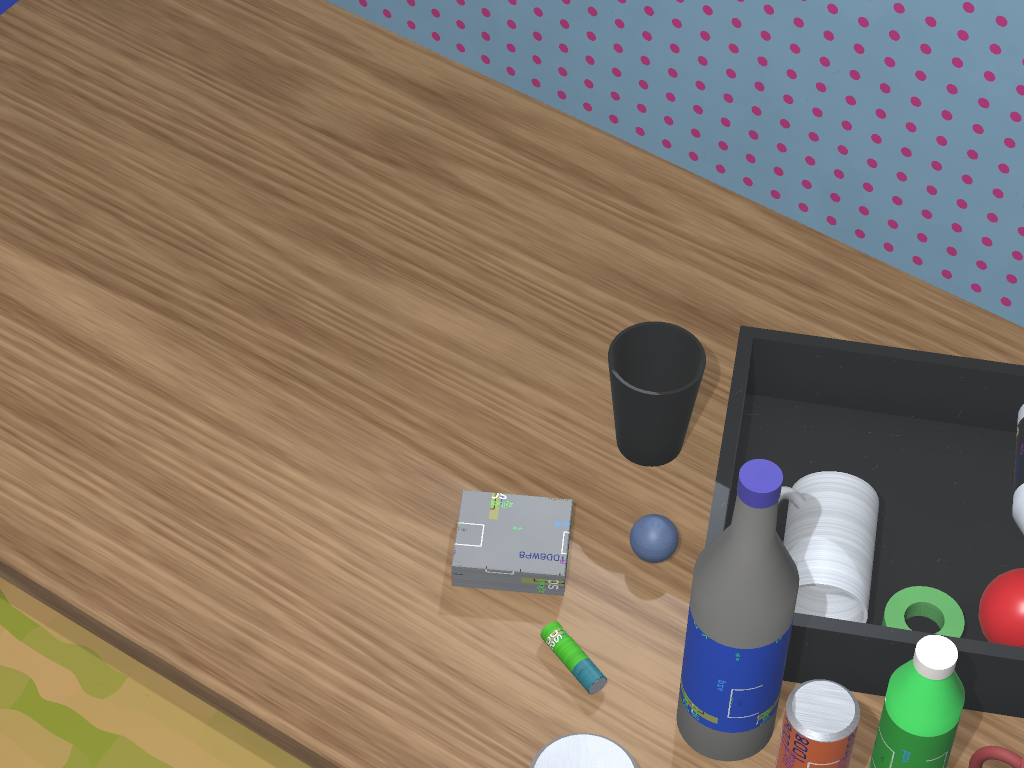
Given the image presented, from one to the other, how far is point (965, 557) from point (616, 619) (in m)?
0.294

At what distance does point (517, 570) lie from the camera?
1.940 m

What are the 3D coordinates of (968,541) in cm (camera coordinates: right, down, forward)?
(37.5, 12.9, 199.8)

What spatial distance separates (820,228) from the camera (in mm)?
2357

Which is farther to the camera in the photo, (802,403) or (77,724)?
(77,724)

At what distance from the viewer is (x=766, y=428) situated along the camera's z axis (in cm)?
207.4

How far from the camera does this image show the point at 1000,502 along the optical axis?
6.643 feet

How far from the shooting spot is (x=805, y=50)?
2216 millimetres

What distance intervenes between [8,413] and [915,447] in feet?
2.536

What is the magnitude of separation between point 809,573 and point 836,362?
235 mm

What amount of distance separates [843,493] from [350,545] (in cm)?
40.2

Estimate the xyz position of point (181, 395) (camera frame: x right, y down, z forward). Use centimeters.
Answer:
(-28.4, 1.0, 209.3)

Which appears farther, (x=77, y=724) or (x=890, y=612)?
(x=77, y=724)

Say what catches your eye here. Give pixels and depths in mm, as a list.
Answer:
- battery (573, 657): 1899 mm
- ball (654, 538): 1954 mm

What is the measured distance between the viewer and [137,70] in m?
2.365

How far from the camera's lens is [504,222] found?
7.335 ft

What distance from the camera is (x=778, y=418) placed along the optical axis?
2082 mm

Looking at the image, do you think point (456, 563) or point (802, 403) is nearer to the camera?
point (456, 563)
